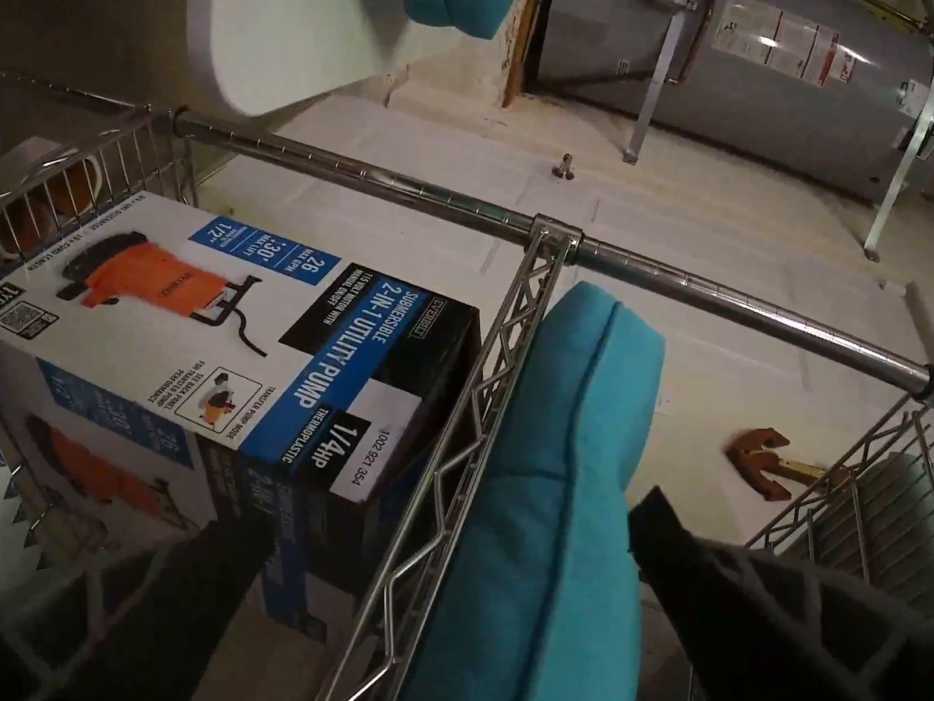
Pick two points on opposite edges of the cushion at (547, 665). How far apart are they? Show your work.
Physical size ~ 8.7 cm
Edge pixels: (430, 620), (635, 700)
Size in pixels = sqrt((635 - 430)**2 + (700 - 620)**2) = 220 px
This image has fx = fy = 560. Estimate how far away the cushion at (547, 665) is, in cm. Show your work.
Distance from the camera = focal length * physical size / size in pixels = 560 * 8.7 / 220 = 22.1 cm
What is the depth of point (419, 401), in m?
0.36
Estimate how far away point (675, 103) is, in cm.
185.1
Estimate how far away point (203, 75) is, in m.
0.28
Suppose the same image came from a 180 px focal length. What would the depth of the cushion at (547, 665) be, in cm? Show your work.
Distance from the camera = focal length * physical size / size in pixels = 180 * 8.7 / 220 = 7.1 cm
